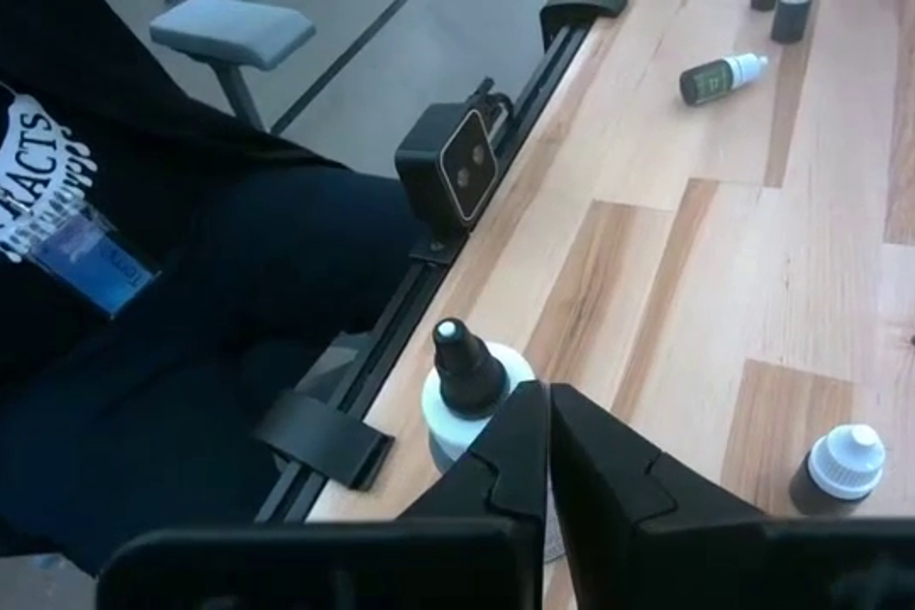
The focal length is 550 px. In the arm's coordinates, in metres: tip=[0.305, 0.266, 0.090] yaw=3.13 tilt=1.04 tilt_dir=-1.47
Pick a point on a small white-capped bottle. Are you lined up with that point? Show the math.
Small white-capped bottle: at (839, 466)
Where the gripper would land if it went straight down: (578, 546)
Error right in the image ≈ 0.076 m
Error up in the image ≈ 0.008 m
Image right, in the arm's axes = (cos(yaw), sin(yaw)) = (cos(3.13), sin(3.13)) = (-1.000, 0.012)
Image up, in the arm's axes = (-sin(yaw), cos(yaw)) = (-0.012, -1.000)
Move = error right · image right + error up · image up = 0.076 · (-1.000, 0.012) + 0.008 · (-0.012, -1.000) = (-0.076, -0.007) m
New position = tip + move = (0.305, 0.266) + (-0.076, -0.007) = (0.229, 0.259) m
Distance to move = √((-0.076)² + (-0.007)²) = 0.076 m
Lined up (within 0.02 m)? 0.076 ≥ 0.02, so no
